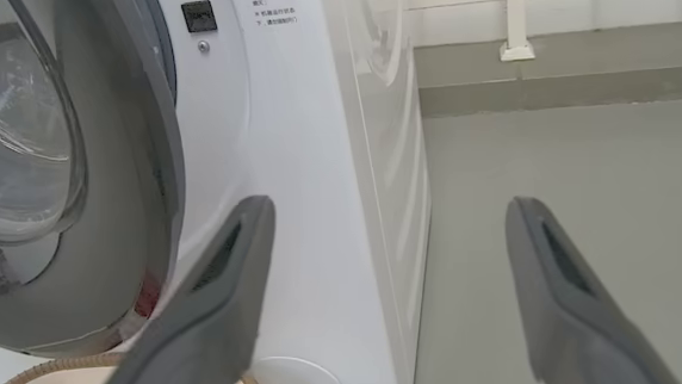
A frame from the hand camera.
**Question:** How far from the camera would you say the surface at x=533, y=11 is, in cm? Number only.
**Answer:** 139.2

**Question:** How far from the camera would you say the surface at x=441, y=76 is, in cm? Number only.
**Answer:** 129.7

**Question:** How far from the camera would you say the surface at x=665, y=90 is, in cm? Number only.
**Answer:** 118.4

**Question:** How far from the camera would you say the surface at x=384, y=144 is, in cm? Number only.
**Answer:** 57.0

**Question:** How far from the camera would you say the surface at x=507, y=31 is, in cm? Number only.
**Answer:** 128.7

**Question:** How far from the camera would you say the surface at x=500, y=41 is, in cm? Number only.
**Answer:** 140.1

